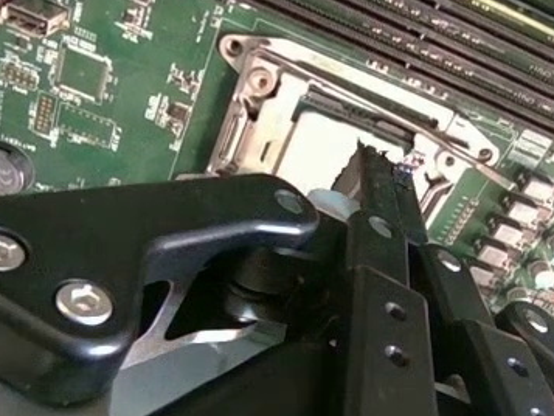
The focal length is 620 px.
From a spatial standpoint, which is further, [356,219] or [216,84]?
[216,84]

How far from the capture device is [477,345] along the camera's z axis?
92 mm

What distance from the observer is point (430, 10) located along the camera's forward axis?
187 millimetres

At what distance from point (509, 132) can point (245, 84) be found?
0.092 meters

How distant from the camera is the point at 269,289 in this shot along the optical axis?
111 millimetres

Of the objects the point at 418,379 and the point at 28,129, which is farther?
the point at 28,129

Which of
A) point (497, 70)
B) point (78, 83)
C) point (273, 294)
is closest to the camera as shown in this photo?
point (273, 294)

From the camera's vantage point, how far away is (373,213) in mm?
126

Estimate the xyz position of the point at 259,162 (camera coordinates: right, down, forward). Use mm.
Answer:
(-6, -16, 218)

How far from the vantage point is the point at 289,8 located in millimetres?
192

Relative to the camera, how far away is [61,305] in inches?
2.83

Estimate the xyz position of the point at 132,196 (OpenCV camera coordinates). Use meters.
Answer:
(-0.022, -0.002, 0.095)

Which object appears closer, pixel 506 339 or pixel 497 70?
pixel 506 339

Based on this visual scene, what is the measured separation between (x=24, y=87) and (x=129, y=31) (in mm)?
45

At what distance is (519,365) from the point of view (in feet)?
0.298

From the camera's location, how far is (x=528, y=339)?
10.7 cm

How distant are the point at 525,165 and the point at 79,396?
0.601 feet

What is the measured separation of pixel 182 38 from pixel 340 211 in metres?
0.108

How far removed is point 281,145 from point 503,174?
80 millimetres

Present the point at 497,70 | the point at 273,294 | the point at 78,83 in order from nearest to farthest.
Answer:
1. the point at 273,294
2. the point at 497,70
3. the point at 78,83

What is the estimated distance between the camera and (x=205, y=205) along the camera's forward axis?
0.330 ft

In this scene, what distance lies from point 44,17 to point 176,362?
0.131 m

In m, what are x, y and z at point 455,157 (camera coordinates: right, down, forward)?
(0.062, -0.017, 0.209)
